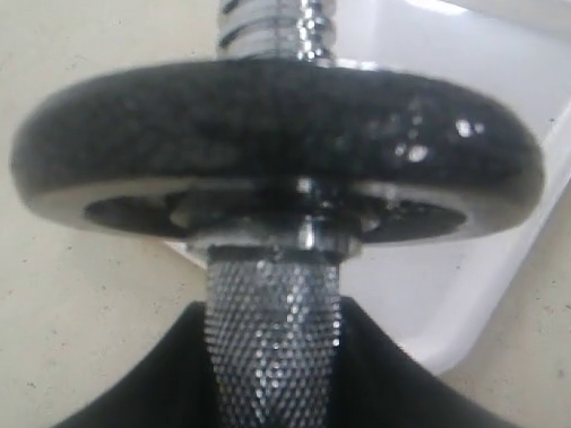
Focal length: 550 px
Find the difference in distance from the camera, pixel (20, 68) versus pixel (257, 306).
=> 26.6 cm.
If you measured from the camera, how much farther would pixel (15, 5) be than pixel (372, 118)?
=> 34.1 cm.
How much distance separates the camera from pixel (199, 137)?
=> 6.0 cm.
